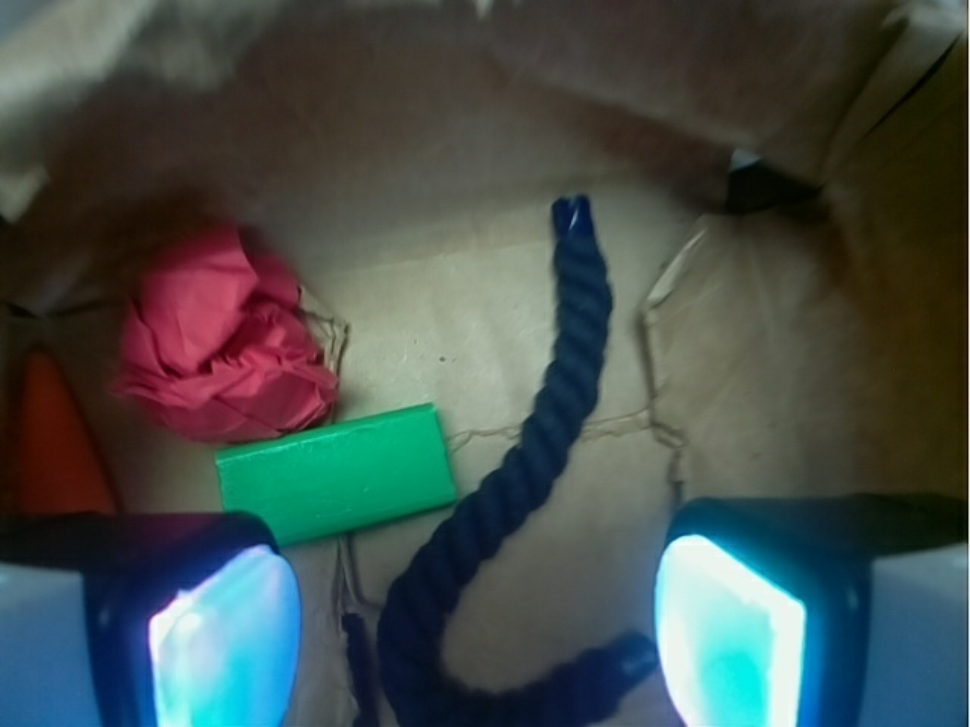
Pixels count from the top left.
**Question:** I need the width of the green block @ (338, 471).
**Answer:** I'd say 1.2 inches.

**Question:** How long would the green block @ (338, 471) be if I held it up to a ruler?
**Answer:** It measures roughly 2.4 inches.

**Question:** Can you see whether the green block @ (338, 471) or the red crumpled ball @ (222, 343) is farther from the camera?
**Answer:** The green block, by depth.

